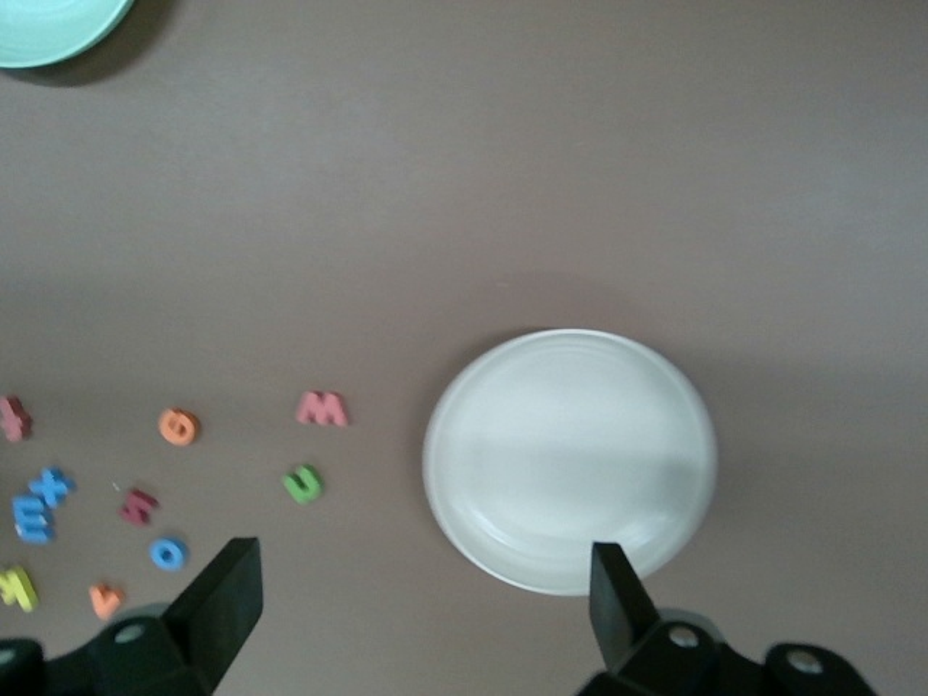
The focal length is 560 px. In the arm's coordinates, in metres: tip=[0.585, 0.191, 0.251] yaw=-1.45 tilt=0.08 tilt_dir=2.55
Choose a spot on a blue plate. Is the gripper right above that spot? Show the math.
Blue plate: at (44, 32)
Where the gripper would land: (465, 380)
Error right in the picture ≈ -0.278 m
Error up in the picture ≈ 0.235 m
Picture right, in the arm's axes = (cos(yaw), sin(yaw)) = (cos(-1.45), sin(-1.45)) = (0.121, -0.993)
Picture up, in the arm's axes = (-sin(yaw), cos(yaw)) = (0.993, 0.121)
Move = error right × picture right + error up × picture up = -0.278 × (0.121, -0.993) + 0.235 × (0.993, 0.121) = (0.200, 0.304) m
Target = tip + move = (0.585, 0.191) + (0.200, 0.304) = (0.785, 0.495) m
Distance to move = √(0.200² + 0.304²) = 0.364 m
Lined up (within 0.02 m)? 0.364 ≥ 0.02, so no
